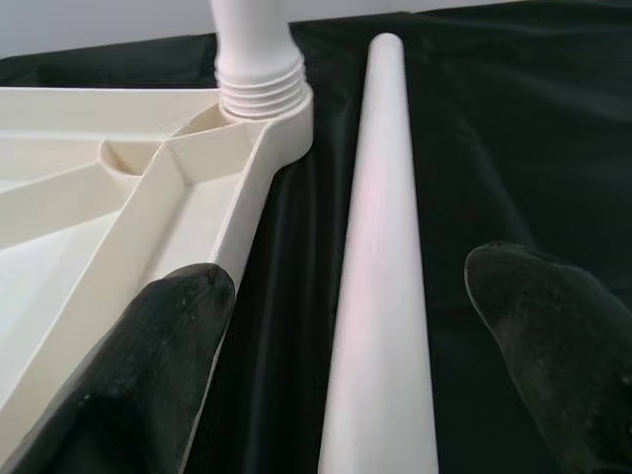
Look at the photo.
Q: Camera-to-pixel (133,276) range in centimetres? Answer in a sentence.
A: The distance from the camera to pixel (133,276) is 19.2 cm.
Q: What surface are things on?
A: They are on a black sheet or cloth with some creases.
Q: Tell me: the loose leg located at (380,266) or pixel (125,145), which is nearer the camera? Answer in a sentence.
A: Out of the loose leg located at (380,266) and pixel (125,145), closest to the camera is the loose leg located at (380,266).
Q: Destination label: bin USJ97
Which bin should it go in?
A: It should go in bin USJ97.
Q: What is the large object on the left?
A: It is a white plastic piece with raised ribs, like the underside of a small table or stool.
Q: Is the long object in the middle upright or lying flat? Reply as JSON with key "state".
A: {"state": "lying flat"}
